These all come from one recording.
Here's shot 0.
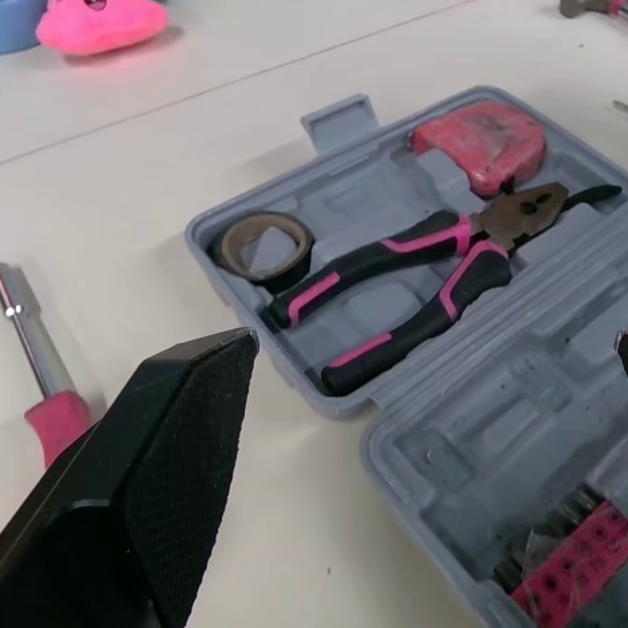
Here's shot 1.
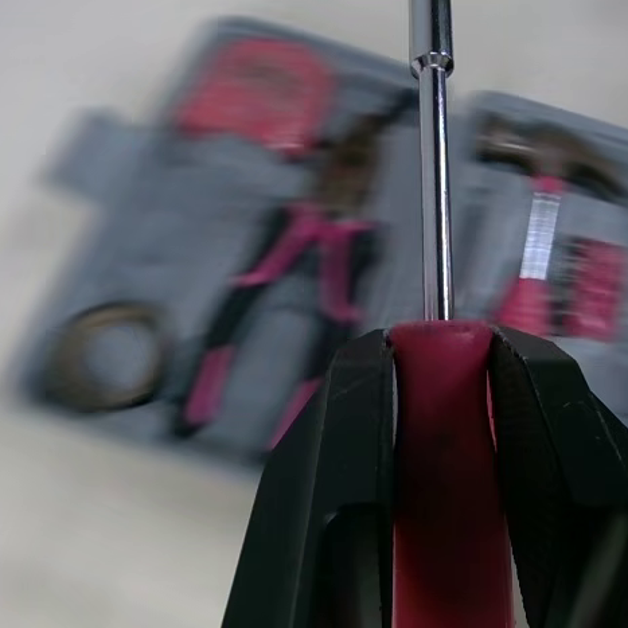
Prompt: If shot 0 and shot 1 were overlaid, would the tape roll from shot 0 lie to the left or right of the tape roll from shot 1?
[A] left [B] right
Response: [B]

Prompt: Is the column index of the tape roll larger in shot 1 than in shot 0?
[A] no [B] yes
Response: [A]

